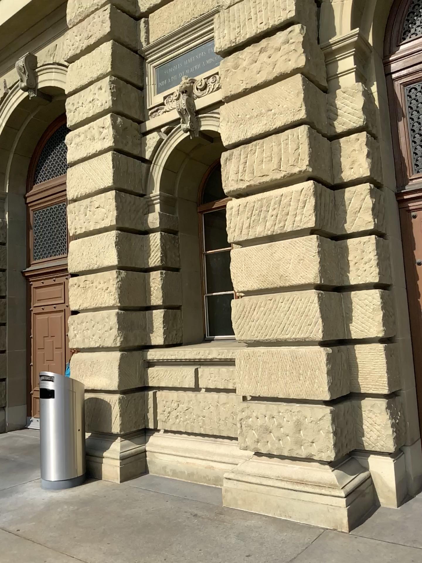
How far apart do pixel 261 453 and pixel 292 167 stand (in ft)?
8.82

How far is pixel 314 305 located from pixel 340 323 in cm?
35

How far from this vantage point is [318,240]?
4453 mm

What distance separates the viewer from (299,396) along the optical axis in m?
4.22

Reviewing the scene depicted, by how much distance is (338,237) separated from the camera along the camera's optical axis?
14.6ft

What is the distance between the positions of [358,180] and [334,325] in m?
1.42

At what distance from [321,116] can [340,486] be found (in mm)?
3308

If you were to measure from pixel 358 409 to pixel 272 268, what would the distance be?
1.55 m

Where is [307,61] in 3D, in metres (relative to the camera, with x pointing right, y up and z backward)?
(0.92, 2.02, -4.43)

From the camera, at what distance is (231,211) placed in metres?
4.59

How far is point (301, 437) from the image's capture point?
4.16 m

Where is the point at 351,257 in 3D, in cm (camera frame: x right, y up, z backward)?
(135, 17, -446)

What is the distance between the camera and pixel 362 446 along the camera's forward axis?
174 inches

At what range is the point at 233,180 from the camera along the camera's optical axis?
460 centimetres

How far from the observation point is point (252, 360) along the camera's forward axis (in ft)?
14.6

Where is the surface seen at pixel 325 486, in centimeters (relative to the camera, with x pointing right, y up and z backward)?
(95, -173, -384)

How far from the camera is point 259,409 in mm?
4348
